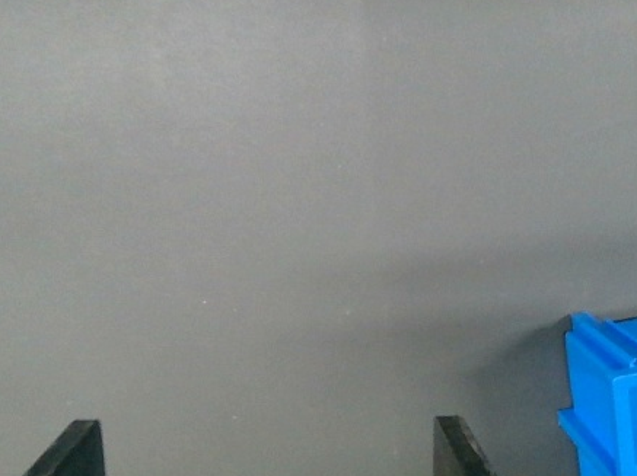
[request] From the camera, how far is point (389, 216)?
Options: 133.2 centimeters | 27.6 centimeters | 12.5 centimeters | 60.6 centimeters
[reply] 60.6 centimeters
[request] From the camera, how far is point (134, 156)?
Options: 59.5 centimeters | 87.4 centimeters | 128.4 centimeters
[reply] 59.5 centimeters
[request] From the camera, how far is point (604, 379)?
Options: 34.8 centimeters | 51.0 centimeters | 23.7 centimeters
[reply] 51.0 centimeters
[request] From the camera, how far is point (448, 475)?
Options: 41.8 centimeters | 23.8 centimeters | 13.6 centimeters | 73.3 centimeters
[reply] 13.6 centimeters
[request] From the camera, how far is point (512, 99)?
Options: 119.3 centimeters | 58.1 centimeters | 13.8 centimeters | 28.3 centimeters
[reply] 58.1 centimeters
